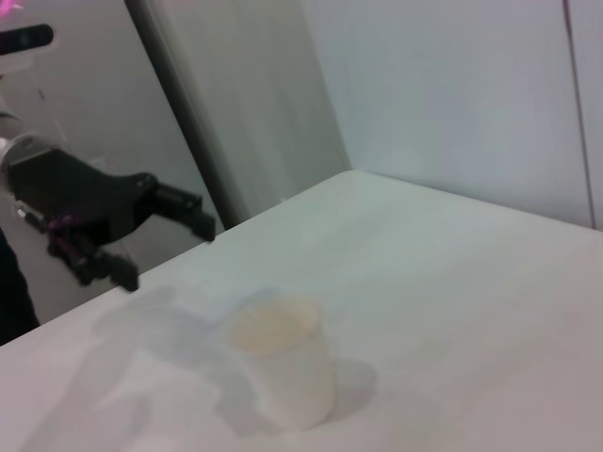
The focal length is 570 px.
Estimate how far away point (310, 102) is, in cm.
116.1
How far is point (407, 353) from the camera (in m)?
0.478
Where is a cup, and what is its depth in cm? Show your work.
Location: (284, 363)
Edge pixels: (243, 373), (327, 347)
Apparent span = sqrt((327 - 243)^2 + (373 - 347)^2) = 88 px
Physical span ≈ 6.5 cm
Depth = focal length * physical span / apparent span = 570 * 6.5 / 88 = 42.1 cm
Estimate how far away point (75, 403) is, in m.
0.563
